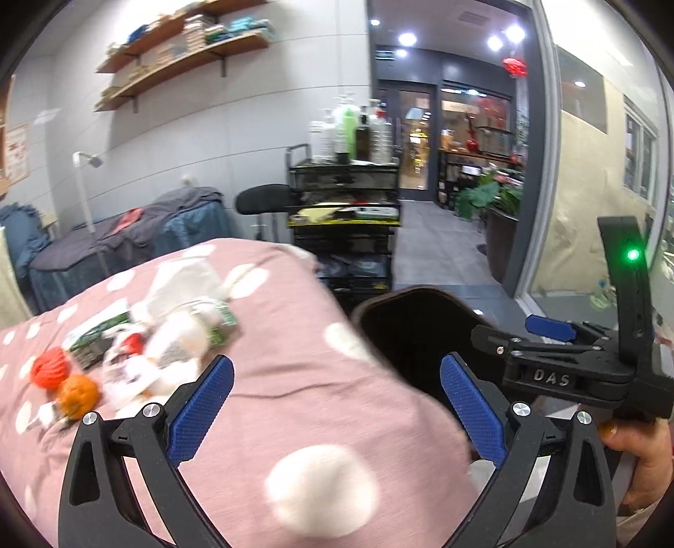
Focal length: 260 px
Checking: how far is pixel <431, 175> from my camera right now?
3888mm
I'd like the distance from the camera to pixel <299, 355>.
238mm
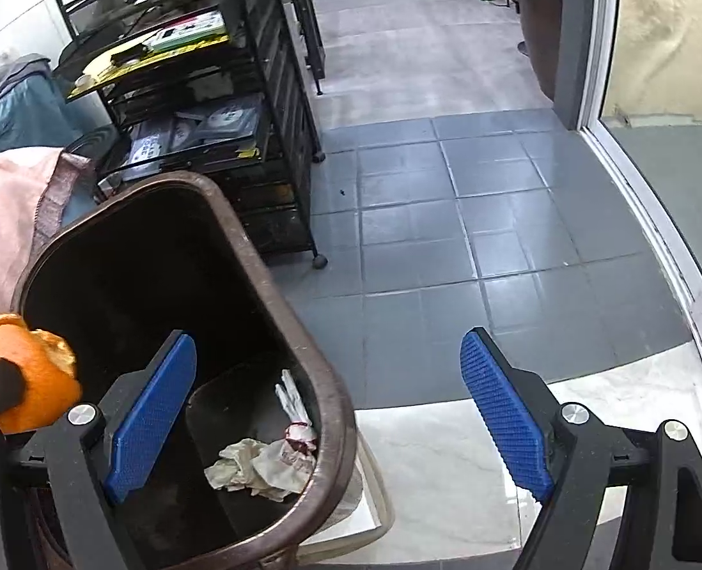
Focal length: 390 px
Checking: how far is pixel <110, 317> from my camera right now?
348mm
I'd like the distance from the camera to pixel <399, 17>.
2496mm
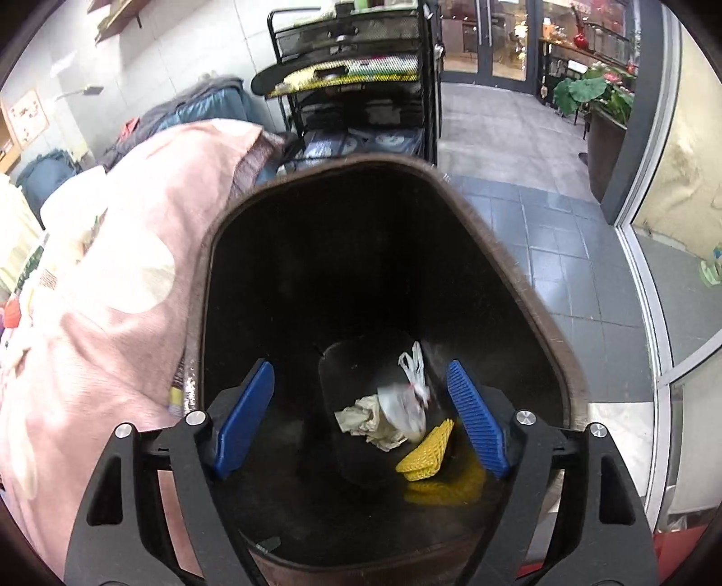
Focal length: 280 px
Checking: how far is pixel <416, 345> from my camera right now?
415mm
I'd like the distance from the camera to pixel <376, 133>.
607mm
